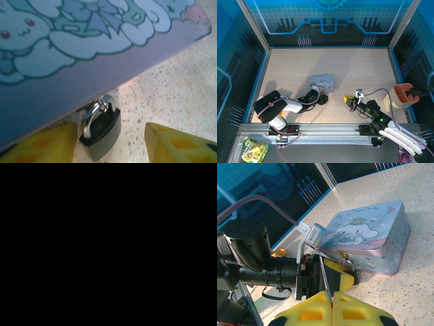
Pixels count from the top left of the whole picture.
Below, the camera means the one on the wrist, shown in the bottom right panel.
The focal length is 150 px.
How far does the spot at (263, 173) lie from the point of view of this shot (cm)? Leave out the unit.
71.9

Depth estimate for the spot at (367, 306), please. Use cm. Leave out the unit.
7.1

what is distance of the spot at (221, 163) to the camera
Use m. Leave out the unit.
0.628

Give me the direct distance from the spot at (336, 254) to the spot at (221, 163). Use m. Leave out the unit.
0.660

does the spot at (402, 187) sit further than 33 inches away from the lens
nope

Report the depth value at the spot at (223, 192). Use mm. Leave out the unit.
643

